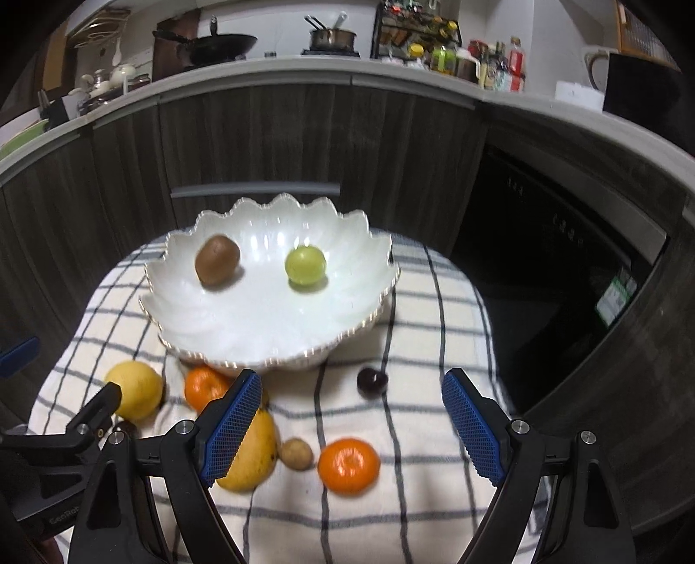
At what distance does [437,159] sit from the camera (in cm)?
69.3

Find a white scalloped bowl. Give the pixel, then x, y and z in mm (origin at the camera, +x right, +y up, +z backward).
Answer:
(260, 329), at (-98, -33, -276)

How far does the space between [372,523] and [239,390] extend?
0.525ft

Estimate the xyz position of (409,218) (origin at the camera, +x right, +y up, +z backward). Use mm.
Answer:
(193, 266, -836)

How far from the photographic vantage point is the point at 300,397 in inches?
9.10

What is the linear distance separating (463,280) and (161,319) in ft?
1.300

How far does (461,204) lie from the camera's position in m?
0.791

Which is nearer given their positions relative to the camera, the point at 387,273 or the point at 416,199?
the point at 387,273

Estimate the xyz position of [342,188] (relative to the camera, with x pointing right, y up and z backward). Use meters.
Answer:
(-0.025, 0.337, -0.763)

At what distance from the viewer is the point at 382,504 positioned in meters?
0.163

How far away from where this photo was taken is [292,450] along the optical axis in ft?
0.571

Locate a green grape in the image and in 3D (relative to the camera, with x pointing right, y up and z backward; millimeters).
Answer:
(305,264), at (-54, 40, -309)

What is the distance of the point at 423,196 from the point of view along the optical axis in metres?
0.781

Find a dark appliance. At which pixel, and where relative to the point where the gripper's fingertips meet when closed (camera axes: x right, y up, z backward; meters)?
(555, 260), offset (0.390, 0.111, -0.269)

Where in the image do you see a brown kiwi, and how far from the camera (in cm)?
[216,259], 28.9 cm

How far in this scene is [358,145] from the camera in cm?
67.0

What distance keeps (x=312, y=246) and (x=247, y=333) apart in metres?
0.129

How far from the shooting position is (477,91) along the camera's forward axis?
0.512 meters

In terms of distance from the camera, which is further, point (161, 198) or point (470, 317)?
point (161, 198)

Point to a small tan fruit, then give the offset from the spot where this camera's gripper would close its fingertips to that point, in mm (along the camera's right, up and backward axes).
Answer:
(295, 454), offset (-43, -79, -44)

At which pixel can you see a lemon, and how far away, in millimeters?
(134, 389), 161 millimeters

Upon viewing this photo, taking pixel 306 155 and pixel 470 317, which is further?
pixel 306 155

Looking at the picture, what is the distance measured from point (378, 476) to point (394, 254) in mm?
316
